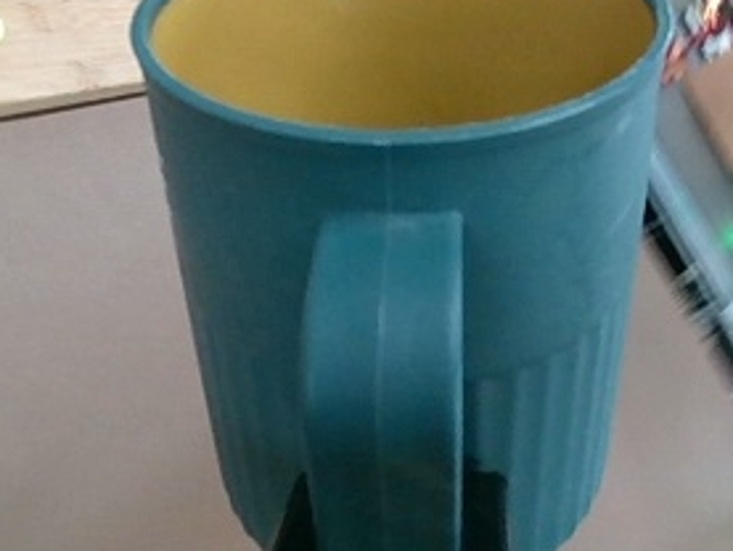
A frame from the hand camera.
In camera coordinates, point (551, 35) has a depth of 17.2 cm.
Given point (38, 165) and point (403, 200), the farther one from the lens is point (38, 165).
The estimated distance from the cup near (400, 266) to point (326, 9) is 7.6 cm.
The distance from point (292, 157) to point (276, 173) is 0.3 cm.
